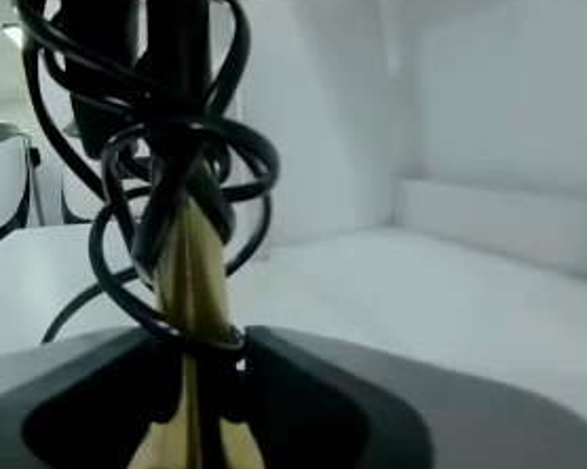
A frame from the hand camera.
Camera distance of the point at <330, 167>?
38.5 cm
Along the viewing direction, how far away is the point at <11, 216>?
80.1 cm
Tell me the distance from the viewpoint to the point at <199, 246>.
8.6 cm
